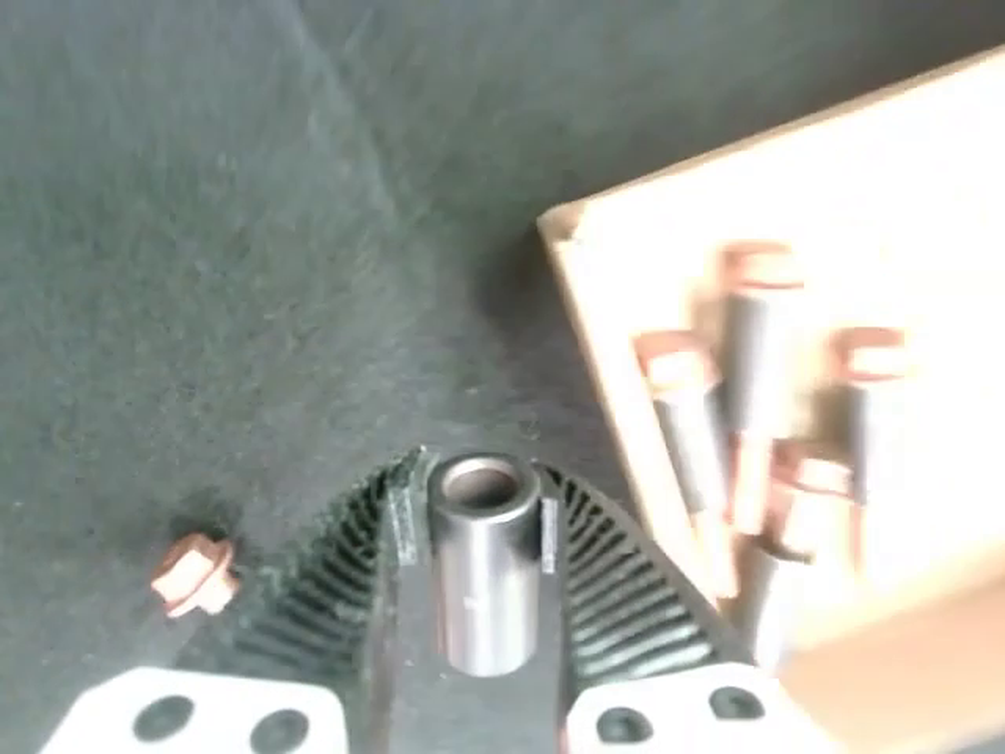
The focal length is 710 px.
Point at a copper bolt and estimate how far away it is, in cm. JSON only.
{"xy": [193, 577], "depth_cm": 18.3}
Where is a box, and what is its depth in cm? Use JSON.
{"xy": [881, 187], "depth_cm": 18.4}
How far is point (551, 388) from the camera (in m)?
0.196
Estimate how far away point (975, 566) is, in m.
0.226
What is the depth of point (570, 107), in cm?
17.3
